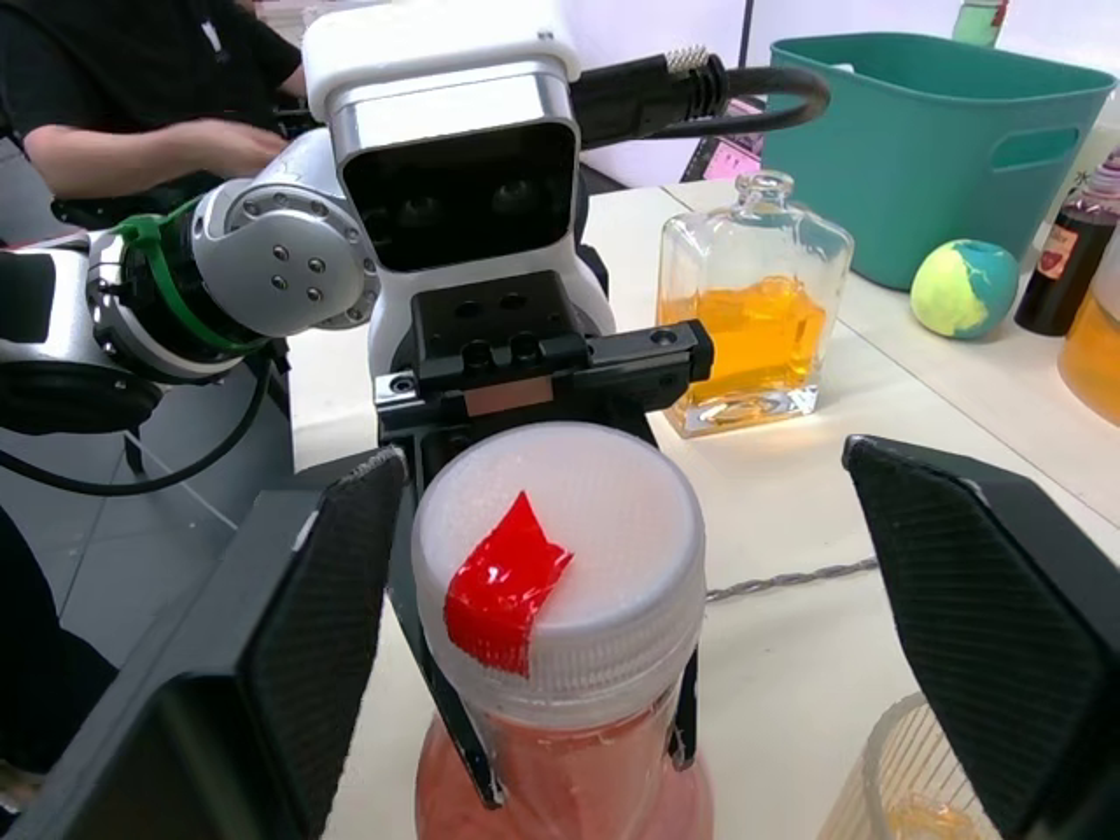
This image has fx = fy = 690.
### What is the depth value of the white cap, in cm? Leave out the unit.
8.1

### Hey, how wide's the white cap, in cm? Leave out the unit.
3.4

